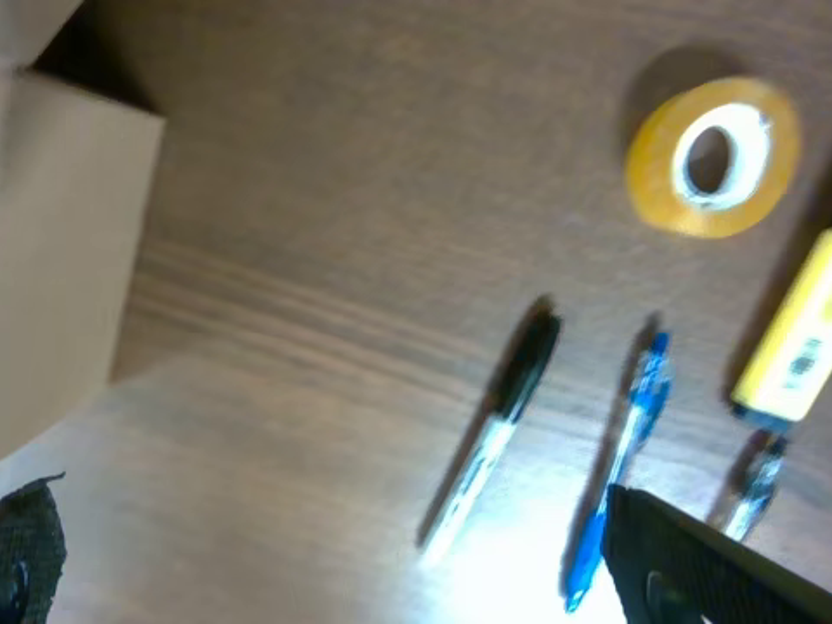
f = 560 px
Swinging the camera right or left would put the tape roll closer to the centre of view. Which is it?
right
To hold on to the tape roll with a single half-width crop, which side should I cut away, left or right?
left
